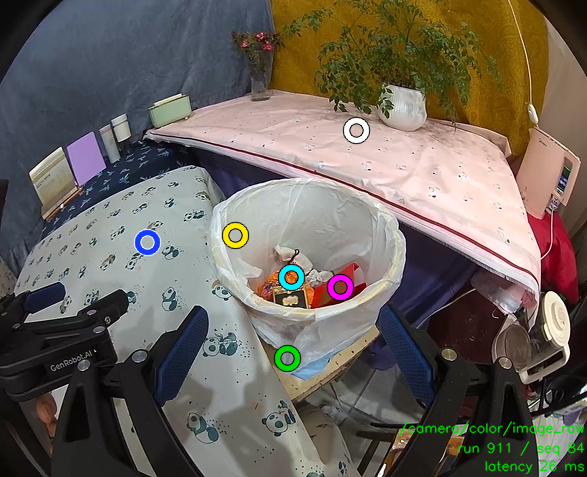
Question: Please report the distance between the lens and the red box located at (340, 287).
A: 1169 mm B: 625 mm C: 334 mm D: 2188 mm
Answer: C

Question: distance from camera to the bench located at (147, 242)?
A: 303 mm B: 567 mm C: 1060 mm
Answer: A

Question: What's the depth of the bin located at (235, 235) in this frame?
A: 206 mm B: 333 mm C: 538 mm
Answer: B

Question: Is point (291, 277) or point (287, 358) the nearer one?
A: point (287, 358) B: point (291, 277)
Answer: A

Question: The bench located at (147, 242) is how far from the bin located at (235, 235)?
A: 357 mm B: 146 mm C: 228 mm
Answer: B

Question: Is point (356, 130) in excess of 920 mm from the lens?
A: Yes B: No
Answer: B

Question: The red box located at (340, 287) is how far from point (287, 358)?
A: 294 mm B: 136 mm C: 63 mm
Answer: B

